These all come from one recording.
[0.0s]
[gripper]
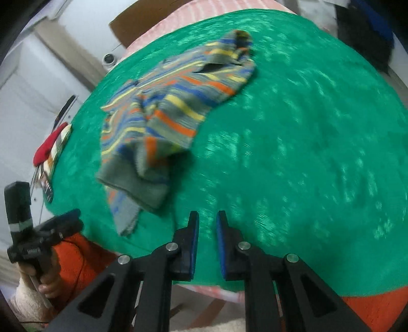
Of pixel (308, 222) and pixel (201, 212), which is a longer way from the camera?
pixel (201, 212)
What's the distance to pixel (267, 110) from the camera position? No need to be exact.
18 cm
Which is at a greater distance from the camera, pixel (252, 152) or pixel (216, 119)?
pixel (216, 119)
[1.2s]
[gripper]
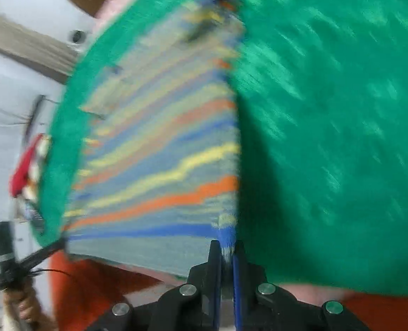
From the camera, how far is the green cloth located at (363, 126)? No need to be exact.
15 cm
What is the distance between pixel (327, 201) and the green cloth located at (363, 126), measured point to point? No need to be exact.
8 cm
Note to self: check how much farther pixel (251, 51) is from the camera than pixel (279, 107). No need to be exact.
5 cm
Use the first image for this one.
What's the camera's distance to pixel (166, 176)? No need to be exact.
19 cm
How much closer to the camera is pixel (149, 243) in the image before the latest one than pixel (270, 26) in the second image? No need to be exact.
7 cm
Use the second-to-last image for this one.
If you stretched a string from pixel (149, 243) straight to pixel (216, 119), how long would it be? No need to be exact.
19 cm
